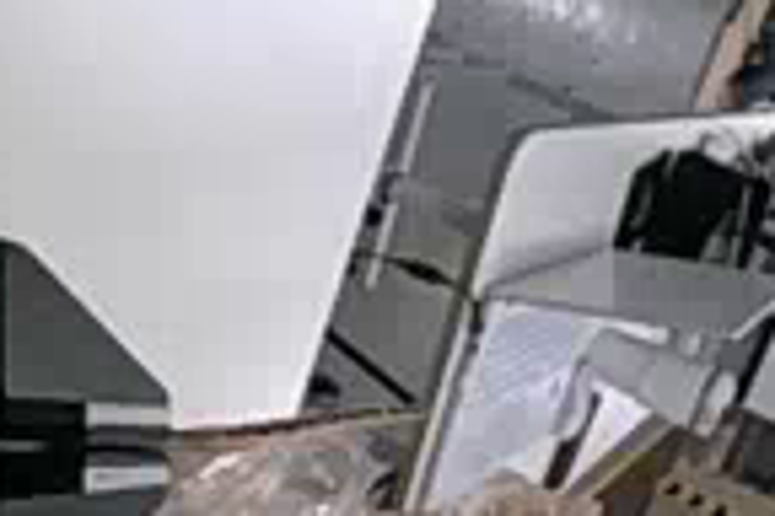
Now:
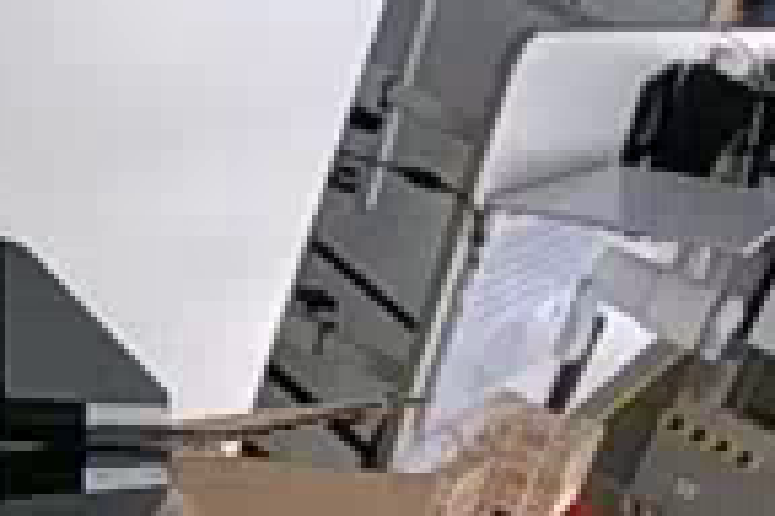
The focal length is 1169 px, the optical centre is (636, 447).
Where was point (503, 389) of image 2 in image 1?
[502, 469]
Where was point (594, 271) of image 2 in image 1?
[589, 350]
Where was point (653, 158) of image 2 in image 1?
[645, 242]
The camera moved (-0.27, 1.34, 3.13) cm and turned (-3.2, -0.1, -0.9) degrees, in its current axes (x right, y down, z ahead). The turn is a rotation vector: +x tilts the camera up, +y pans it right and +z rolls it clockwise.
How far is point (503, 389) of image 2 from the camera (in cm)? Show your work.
Same point in image 1: (502, 469)
Lens distortion: small
With the camera's turn undone = (502, 469) rotated by (3.2, 0.1, 0.9) degrees = (504, 402)
Shift in y = 402 - 389 = 13 px
Pixels from centre = 402 - 447 = -45 px
Depth = (focal length * move down - pixels from centre * move ahead) / shift = (1169 * 1.34 - (-45) * 3.13) / 13 = (1566.46 - (-140.85)) / 13 = 1707.31 / 13 = 131.3 cm
